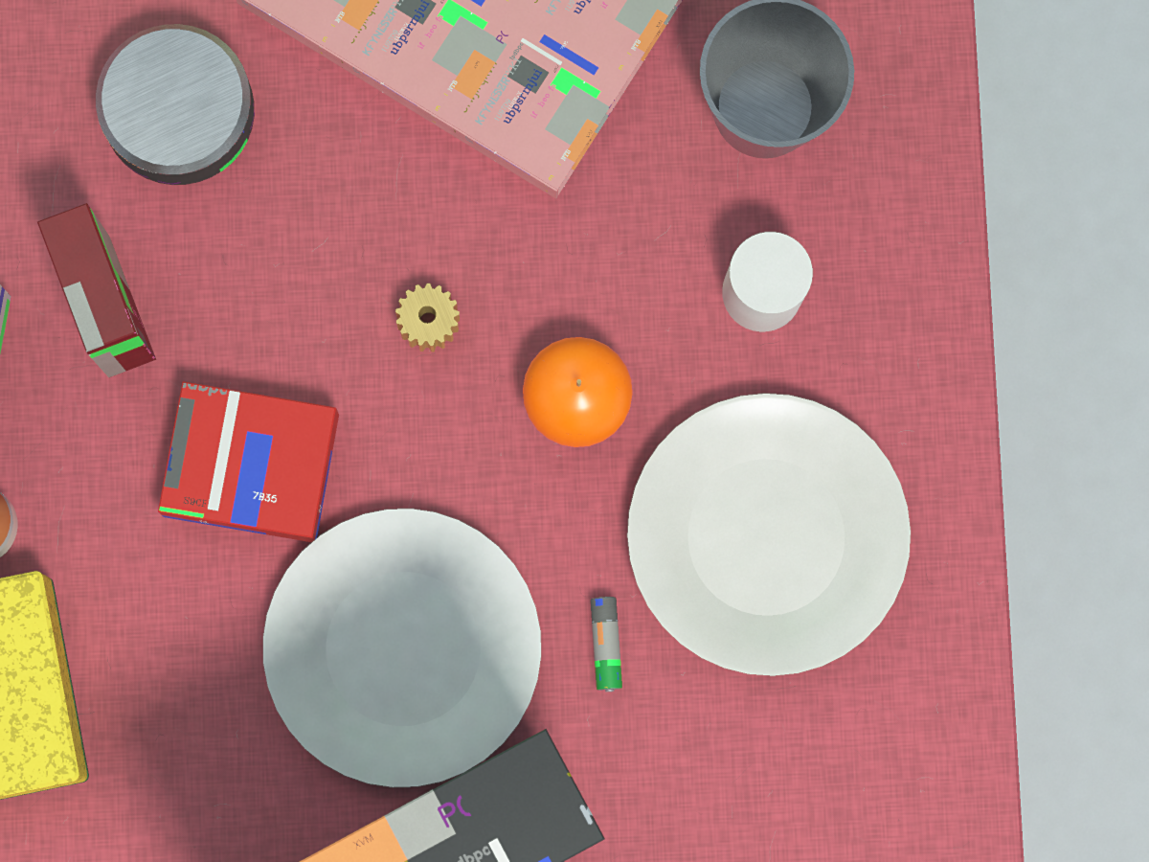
Prompt: Need depth of pixel column 905, row 462 from the camera. In meters, please. No need to be exact.
Response: 1.6

Prompt: Need depth of pixel column 191, row 423 from the camera. In meters, please. No need to be exact.
Response: 1.6

Prompt: Need depth of pixel column 572, row 53 from the camera. In meters, please. No need to be exact.
Response: 1.6

Prompt: Need depth of the gear at column 423, row 306 from the camera. In meters, please. No need to be exact.
Response: 1.6

Prompt: Need depth of the cup at column 776, row 76 from the camera. In meters, please. No need to be exact.
Response: 1.6

